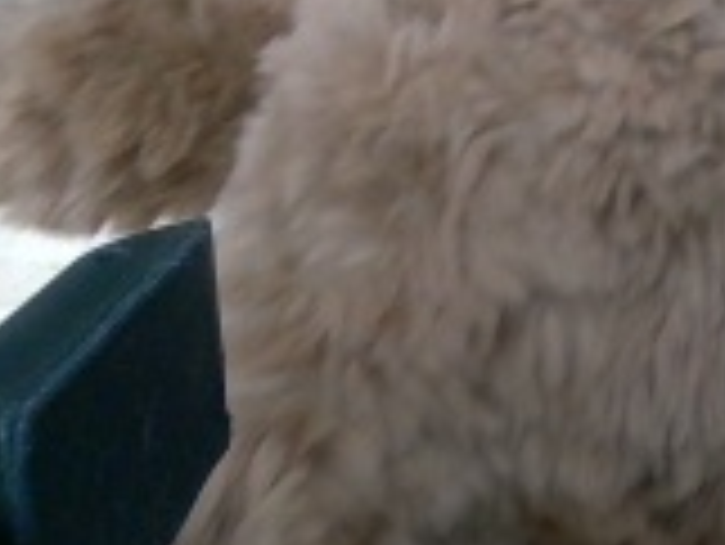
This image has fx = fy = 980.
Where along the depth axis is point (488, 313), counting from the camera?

13.2 cm

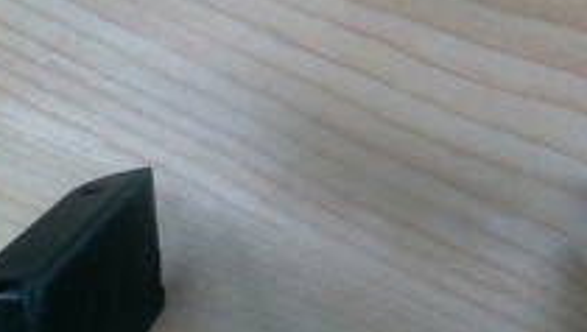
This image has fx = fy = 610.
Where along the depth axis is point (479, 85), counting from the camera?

12.3 cm

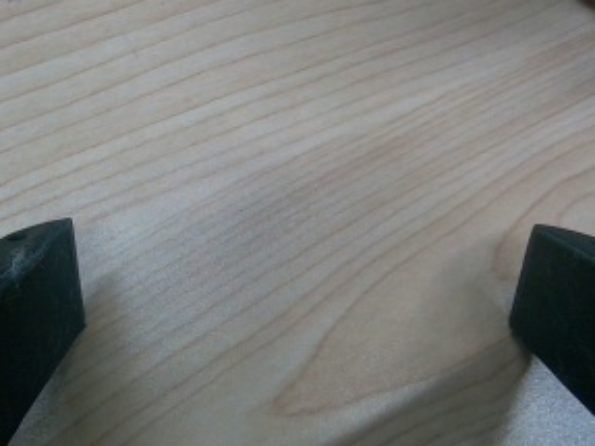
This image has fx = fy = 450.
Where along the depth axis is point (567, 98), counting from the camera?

13.2 cm

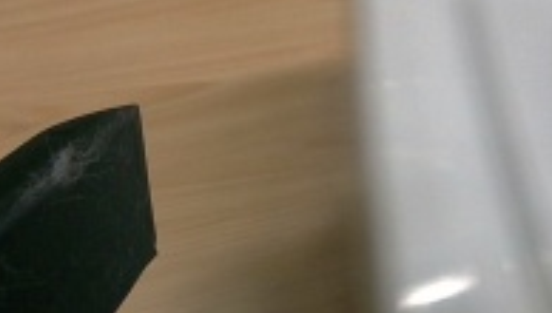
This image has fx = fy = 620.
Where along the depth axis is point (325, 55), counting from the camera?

35.9 cm

